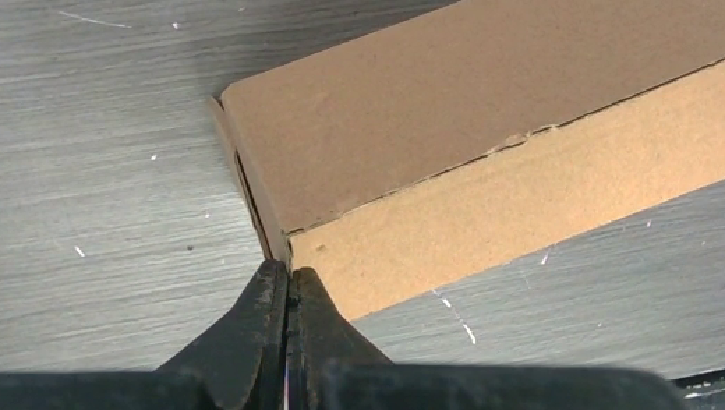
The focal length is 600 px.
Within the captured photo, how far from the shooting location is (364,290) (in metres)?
0.180

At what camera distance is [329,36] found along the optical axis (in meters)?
0.339

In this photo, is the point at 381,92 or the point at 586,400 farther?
the point at 381,92

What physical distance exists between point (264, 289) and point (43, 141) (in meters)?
0.252

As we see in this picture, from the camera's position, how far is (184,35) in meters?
0.317

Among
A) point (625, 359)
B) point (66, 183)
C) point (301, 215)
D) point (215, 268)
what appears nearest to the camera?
point (301, 215)

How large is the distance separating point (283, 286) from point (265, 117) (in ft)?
0.204

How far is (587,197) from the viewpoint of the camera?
0.640ft

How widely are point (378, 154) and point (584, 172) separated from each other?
0.232ft

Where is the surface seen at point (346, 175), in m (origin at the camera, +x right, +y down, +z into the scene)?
(-0.004, -0.008, 0.154)

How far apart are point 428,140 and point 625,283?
33.6 centimetres

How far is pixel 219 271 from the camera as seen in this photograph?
35.8 centimetres

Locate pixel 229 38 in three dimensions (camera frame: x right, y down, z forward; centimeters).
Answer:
(-7.3, -9.1, 32.4)

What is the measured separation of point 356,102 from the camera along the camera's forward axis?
0.544 feet

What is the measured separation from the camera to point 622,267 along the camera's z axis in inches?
17.28

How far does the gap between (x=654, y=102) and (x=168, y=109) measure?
240mm

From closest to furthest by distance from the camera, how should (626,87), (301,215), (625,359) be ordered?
1. (301,215)
2. (626,87)
3. (625,359)

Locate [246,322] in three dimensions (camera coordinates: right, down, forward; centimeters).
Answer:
(-1.9, 1.9, 9.8)

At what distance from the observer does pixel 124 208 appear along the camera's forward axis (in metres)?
0.331

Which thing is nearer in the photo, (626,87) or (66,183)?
(626,87)

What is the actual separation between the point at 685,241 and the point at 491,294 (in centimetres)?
14.7

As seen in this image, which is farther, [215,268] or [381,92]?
[215,268]

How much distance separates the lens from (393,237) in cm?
17.4
